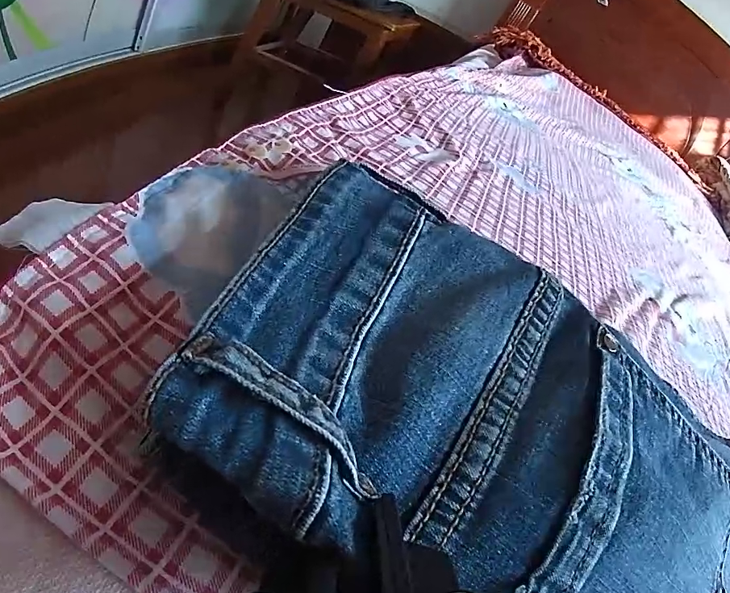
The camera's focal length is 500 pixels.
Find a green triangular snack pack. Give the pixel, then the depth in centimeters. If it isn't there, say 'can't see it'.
can't see it
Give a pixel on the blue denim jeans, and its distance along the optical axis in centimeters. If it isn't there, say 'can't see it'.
477,398, 13.3 cm
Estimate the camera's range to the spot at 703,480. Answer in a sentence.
Its depth is about 14.8 cm.
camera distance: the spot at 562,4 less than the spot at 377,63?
No
